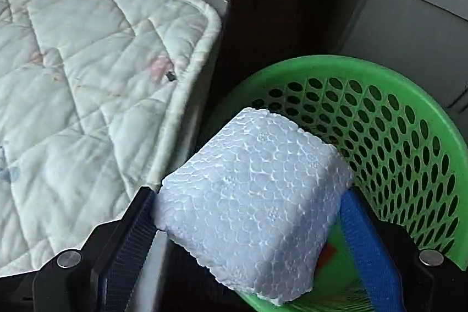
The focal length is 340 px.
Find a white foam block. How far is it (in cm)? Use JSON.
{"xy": [253, 204], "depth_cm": 11.3}
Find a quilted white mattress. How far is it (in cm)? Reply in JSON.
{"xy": [29, 110], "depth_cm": 20.9}
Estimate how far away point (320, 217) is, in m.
0.116
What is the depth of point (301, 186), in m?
0.118
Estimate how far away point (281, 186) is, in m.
0.118
